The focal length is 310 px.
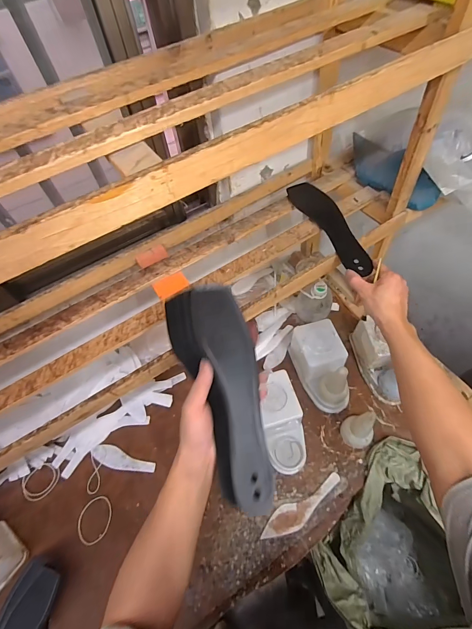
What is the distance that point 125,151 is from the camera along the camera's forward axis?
324 millimetres

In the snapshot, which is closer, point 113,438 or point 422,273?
point 113,438

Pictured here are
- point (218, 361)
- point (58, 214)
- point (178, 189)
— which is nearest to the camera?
point (58, 214)

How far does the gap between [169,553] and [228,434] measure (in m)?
0.158

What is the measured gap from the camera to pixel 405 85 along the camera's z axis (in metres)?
0.383

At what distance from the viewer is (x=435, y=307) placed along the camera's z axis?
1.205 m

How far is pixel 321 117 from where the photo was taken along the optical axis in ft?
1.142

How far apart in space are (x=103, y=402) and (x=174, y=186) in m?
0.358

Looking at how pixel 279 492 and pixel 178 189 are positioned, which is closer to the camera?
pixel 178 189

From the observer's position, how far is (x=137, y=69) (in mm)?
432

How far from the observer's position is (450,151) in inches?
22.48

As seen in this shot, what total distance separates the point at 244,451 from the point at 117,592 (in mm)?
221

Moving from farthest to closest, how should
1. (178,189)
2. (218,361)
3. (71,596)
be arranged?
1. (71,596)
2. (218,361)
3. (178,189)

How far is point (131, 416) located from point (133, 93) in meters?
0.693

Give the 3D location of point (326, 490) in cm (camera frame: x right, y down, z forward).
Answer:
(19.7, 38.2, 67.6)

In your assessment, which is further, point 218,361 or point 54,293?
point 54,293

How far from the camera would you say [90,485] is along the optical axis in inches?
28.68

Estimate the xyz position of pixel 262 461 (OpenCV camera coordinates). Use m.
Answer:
(0.032, 0.175, 0.372)

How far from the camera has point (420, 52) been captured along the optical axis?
36.7 centimetres

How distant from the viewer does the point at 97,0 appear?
17.76 inches

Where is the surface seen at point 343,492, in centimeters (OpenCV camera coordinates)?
(23.4, 38.5, 67.4)

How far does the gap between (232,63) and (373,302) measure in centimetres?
39.9

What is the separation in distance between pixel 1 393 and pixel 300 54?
649 mm
